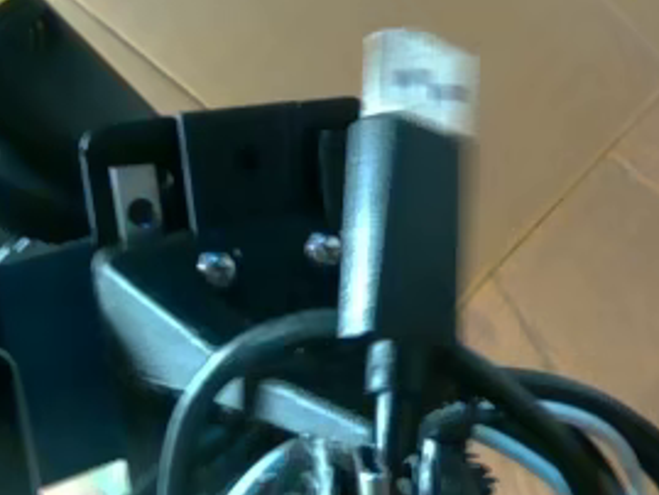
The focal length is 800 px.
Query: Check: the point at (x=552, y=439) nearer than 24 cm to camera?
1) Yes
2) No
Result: 1)
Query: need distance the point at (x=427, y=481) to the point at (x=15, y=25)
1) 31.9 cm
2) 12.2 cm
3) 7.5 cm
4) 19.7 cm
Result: 4)
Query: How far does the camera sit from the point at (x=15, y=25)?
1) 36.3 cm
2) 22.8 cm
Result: 2)
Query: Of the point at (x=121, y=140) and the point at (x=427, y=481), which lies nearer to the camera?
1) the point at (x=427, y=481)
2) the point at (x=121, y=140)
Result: 1)
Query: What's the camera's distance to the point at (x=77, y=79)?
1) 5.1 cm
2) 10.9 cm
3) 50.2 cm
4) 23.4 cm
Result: 4)
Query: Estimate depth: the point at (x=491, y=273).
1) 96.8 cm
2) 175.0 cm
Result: 1)
